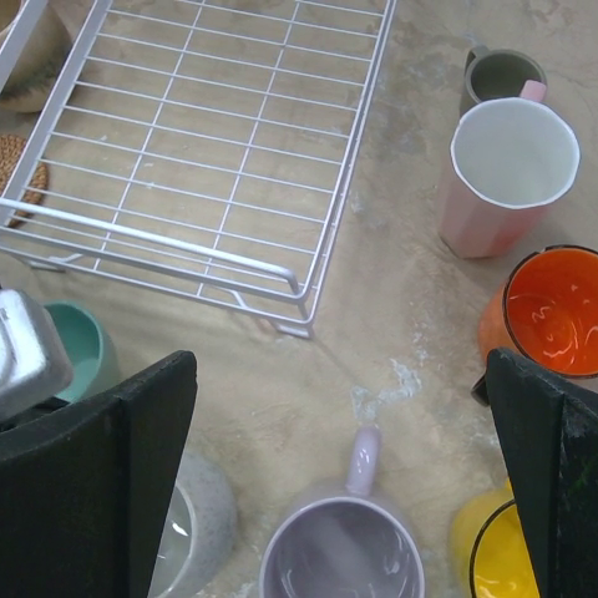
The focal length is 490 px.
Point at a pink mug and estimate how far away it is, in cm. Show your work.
Position in the image: (513, 165)
Opposite edges: (439, 224), (558, 117)
Size in the image = √((558 − 439)² + (224 − 117)²) = 160 px
True size ≈ 10.8 cm
Depth = focal length × true size / size in the image = 490 × 10.8 / 160 = 33.1 cm
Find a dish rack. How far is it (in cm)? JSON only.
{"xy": [198, 131], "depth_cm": 45.0}
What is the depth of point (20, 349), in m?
0.18
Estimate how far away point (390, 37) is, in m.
0.48
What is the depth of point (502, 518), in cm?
34.4
